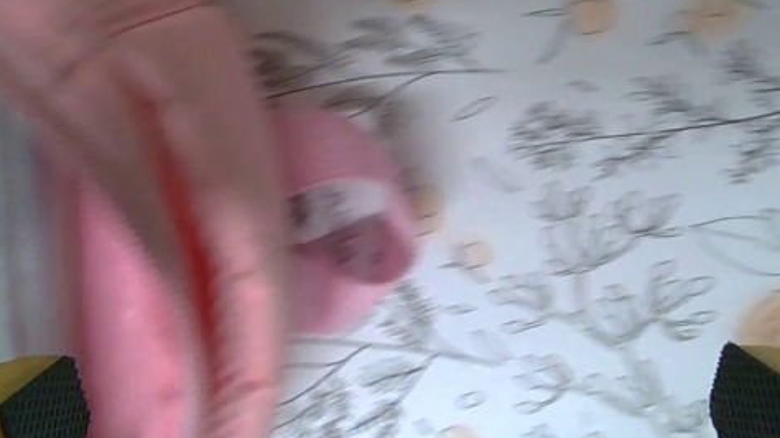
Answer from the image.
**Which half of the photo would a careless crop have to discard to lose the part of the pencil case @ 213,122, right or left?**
Left

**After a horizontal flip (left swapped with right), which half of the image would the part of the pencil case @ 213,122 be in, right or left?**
Right

